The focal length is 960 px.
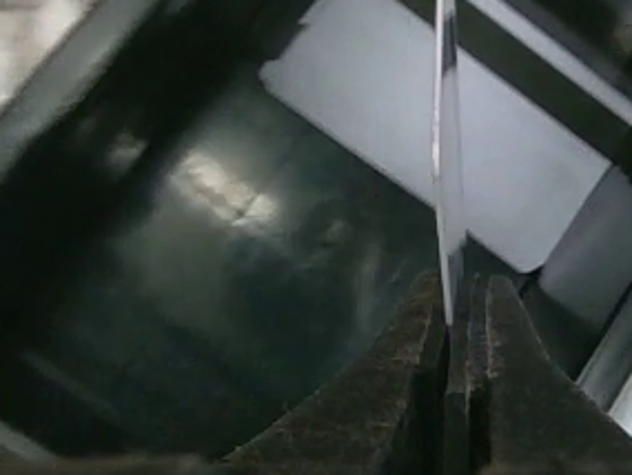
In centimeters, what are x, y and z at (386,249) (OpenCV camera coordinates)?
(1.9, 0.3, 25.1)

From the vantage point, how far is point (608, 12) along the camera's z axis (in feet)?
0.72

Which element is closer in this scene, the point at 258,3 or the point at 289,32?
the point at 258,3

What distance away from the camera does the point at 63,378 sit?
24.2cm

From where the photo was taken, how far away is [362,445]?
0.274ft

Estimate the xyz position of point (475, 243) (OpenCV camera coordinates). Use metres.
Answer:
(0.043, 0.001, 0.252)

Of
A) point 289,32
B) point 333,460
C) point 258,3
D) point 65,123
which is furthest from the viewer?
point 289,32

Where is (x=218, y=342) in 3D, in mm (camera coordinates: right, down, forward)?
(-22, 25, 247)

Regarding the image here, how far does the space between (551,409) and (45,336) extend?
17.6 centimetres

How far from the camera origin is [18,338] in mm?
240

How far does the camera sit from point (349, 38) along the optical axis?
252 mm

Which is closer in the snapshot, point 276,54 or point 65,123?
point 65,123

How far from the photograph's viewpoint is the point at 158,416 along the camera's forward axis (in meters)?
0.24

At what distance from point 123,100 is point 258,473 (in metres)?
0.13

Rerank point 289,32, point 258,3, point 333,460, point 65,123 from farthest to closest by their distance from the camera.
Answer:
point 289,32 → point 258,3 → point 65,123 → point 333,460

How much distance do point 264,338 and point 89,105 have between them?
87mm

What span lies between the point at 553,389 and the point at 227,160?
0.17 meters

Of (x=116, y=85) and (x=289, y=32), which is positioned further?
(x=289, y=32)

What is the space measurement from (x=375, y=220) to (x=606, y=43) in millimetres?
75

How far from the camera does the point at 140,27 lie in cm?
17.6

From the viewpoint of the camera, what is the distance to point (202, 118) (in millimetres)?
249

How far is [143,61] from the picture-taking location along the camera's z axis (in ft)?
0.62
